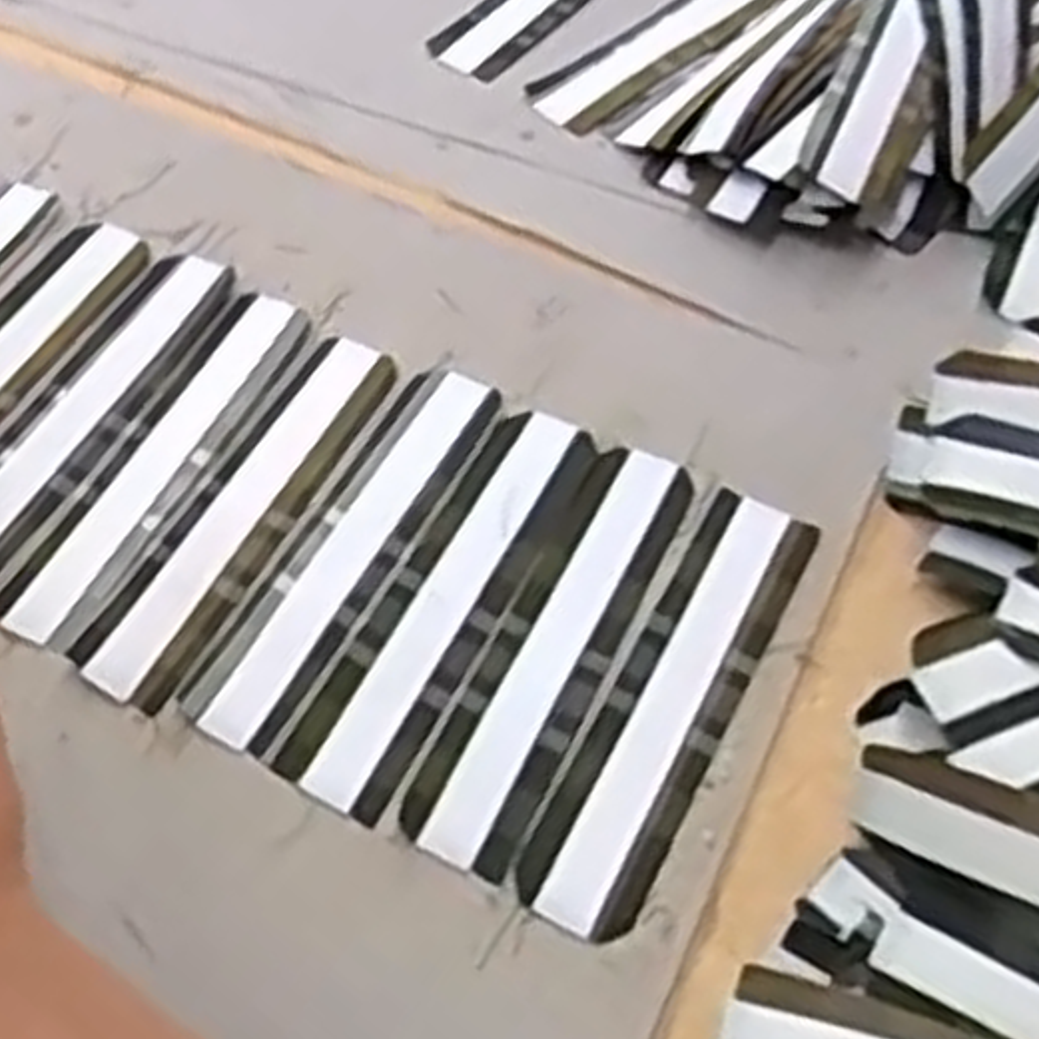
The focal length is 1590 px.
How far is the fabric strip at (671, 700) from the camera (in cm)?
43.1
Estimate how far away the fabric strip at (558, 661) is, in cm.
44.1
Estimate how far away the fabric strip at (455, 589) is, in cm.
45.3
